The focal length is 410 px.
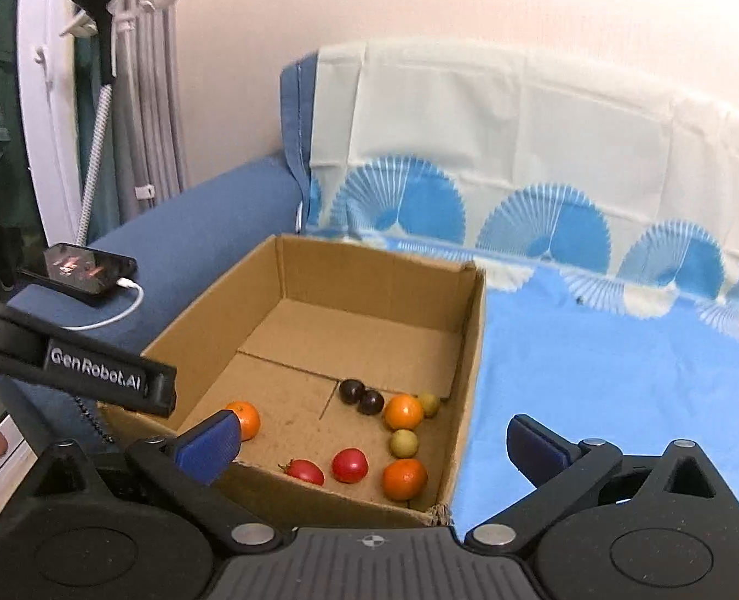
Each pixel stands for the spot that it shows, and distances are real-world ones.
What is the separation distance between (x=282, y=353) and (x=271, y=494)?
253mm

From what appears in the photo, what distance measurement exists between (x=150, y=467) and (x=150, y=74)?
3.593ft

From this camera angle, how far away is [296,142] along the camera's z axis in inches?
30.37

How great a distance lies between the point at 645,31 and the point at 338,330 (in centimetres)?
92.4

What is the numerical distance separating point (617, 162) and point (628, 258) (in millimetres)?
189

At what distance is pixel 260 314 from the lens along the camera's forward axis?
1.737 feet

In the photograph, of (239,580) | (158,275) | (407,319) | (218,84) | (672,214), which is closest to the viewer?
(239,580)

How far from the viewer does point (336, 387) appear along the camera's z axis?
1.459 feet

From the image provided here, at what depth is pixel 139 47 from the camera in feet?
2.462

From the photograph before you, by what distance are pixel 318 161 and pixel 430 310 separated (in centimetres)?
41.3

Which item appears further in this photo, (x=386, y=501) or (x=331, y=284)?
(x=331, y=284)

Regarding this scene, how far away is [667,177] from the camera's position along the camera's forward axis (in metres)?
0.618

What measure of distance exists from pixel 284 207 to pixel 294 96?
24.6cm

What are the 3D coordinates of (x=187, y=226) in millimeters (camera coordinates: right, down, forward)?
(-250, -103, 521)

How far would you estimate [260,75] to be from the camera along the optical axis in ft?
2.964

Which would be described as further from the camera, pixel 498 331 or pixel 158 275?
pixel 498 331

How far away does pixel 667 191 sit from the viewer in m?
0.627

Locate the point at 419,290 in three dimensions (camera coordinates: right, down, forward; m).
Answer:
(0.063, -0.012, 0.515)

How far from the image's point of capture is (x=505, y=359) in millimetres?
528

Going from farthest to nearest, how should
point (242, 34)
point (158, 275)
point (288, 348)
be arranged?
1. point (242, 34)
2. point (288, 348)
3. point (158, 275)

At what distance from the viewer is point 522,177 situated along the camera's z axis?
699mm

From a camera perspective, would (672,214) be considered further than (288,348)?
Yes

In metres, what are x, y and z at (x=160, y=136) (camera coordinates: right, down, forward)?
(-0.554, -0.442, 0.930)
